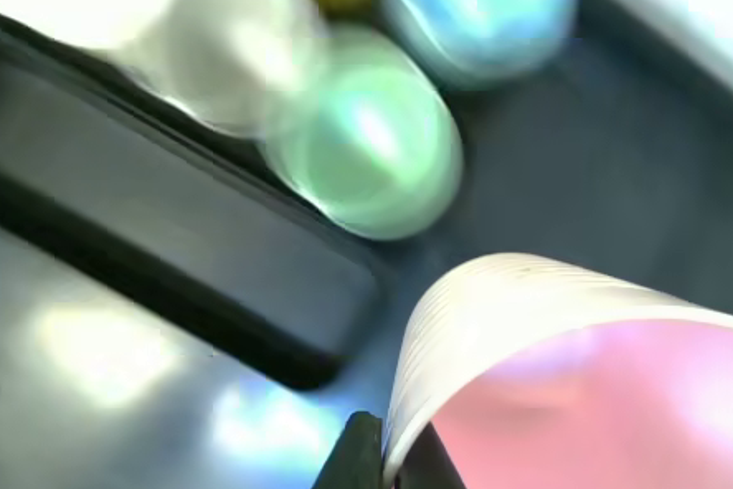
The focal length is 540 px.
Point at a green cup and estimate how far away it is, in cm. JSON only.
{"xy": [370, 151], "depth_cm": 24.3}
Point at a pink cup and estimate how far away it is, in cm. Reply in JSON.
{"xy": [636, 432], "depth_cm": 14.2}
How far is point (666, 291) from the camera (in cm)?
34.8
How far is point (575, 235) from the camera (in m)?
0.34
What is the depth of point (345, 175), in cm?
24.3
